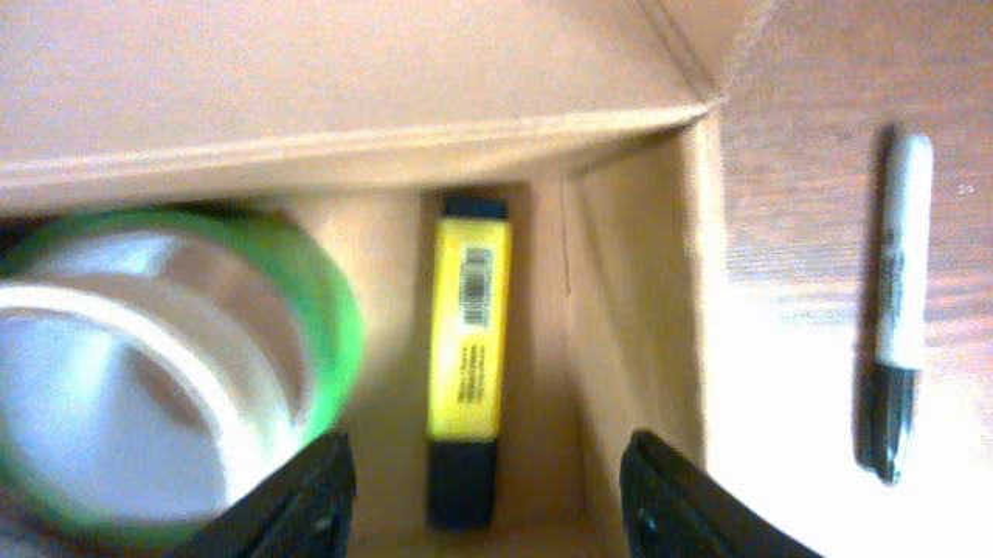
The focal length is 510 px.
[request] If the gripper has to get closer to the box at (312,107), which way should it move vertically in the image, down or up? Return JSON.
[reply] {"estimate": "up"}
[request] Right or left — which way should the gripper go to back away from the box at (312,107)? Return JSON.
[reply] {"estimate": "right"}
[request] Toward the yellow highlighter at (474,227): must the box at (312,107) shift left or right in the frame? Return JSON.
[reply] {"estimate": "right"}
[request] If the yellow highlighter at (474,227) stays put, does the box at (312,107) need a nudge closer to the camera or farther from the camera to meet it? Return JSON.
[reply] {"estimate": "farther"}
[request] Compared to the yellow highlighter at (474,227), is the box at (312,107) down or up on screen? Return JSON.
[reply] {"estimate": "up"}
